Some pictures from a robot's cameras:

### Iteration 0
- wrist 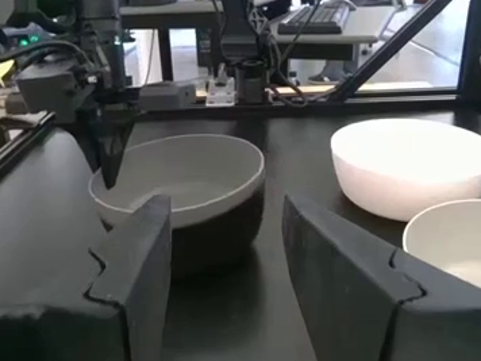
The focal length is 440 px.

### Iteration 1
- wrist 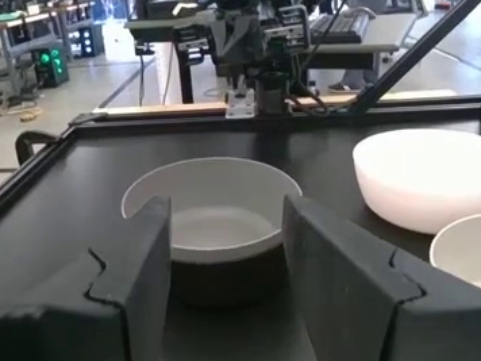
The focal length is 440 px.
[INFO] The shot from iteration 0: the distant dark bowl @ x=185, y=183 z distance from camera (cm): 47
